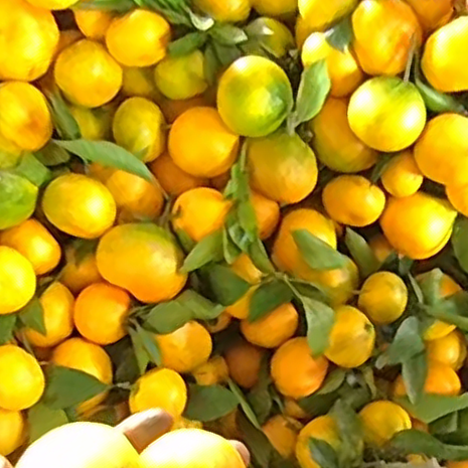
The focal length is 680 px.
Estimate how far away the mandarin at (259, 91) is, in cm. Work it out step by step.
Endpoints: (254, 55), (254, 138)
Real size ≈ 7.2 cm
Size in pixels = 138 - 55 = 83 px
Distance from the camera = focal length · real size / size in pixels = 680 · 7.2 / 83 = 59.0 cm
